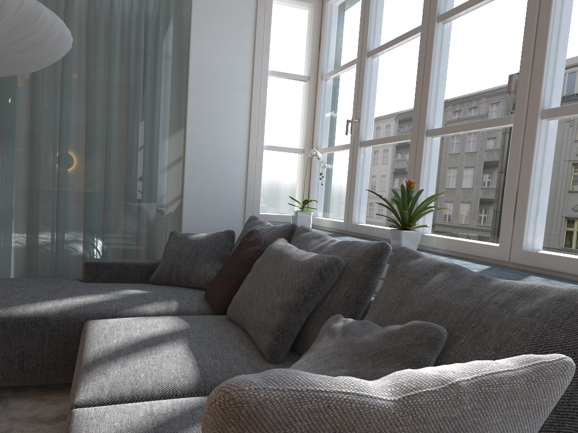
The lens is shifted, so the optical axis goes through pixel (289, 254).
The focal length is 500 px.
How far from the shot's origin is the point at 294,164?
103ft

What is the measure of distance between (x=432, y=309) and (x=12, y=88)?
2.97m

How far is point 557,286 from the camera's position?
106 cm

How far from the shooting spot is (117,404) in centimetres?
143

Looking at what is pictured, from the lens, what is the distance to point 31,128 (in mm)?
3123

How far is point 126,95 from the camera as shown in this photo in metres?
3.28

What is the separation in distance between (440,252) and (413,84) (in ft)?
84.3

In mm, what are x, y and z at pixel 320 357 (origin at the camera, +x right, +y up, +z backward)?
(83, -269, -1298)

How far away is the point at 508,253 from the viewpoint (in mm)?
1896

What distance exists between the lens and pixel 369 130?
34884 mm

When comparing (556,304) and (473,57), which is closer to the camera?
(556,304)

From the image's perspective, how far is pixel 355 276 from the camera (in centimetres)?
175

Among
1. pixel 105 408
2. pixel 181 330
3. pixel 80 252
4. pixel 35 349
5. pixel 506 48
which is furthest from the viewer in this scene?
pixel 506 48

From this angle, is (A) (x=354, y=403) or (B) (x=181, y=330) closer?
(A) (x=354, y=403)

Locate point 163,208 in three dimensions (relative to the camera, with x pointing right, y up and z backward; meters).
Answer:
(-0.87, 0.31, -3.46)

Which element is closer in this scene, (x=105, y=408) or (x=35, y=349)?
(x=105, y=408)

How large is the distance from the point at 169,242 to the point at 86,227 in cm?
61

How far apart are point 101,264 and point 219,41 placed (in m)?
1.72

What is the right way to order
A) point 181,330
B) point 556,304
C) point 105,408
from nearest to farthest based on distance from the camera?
point 556,304 < point 105,408 < point 181,330

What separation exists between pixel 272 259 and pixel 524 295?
3.89 feet

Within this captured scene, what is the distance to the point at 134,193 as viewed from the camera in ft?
11.1

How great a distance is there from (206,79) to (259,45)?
0.46 metres

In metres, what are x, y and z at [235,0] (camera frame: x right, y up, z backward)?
(-0.37, 1.75, -3.44)
